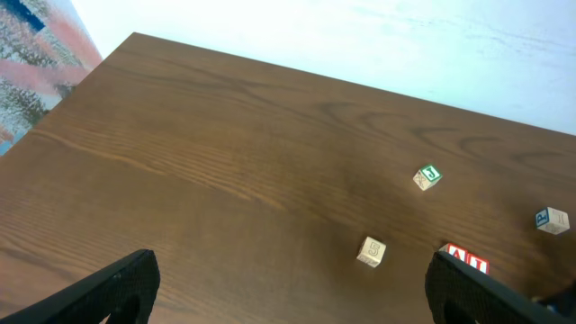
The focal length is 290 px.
(1) depth from camera for the spot at column 331, row 165
[meters] Leave out the unit.
Solution: 0.542
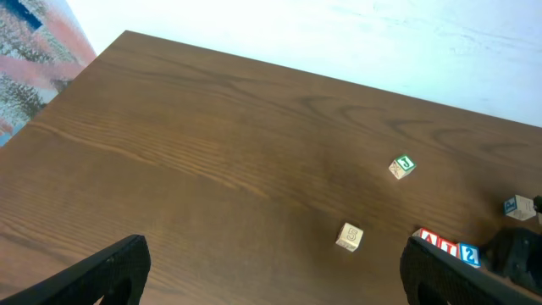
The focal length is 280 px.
(2) depth from camera for the spot at column 292, row 241
[meters] Leave out the unit.
Solution: 0.447
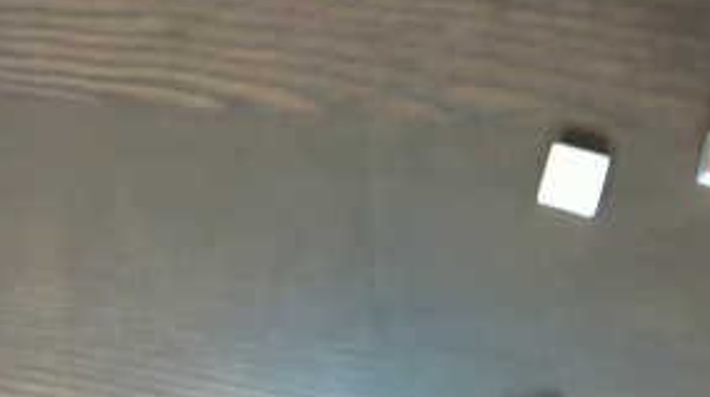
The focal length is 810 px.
(3) depth from camera for the spot at column 258, row 103
[meters] Leave out the unit.
Solution: 0.480
